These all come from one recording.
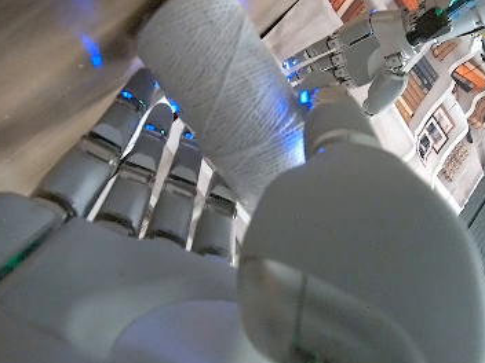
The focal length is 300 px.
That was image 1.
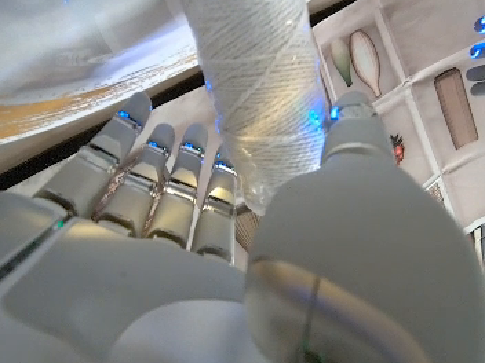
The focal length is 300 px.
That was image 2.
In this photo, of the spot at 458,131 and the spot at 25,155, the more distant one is the spot at 458,131.
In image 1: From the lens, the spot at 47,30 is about 7.9 centimeters away.
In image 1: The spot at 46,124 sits 13.9 centimeters from the camera.
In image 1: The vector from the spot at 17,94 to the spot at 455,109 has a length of 127.8 centimeters.
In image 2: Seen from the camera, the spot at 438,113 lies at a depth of 67.4 centimeters.
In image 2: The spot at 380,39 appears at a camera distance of 61.4 centimeters.
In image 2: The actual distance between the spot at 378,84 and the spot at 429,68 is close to 12.3 centimeters.
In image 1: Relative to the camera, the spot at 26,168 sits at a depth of 17.5 centimeters.
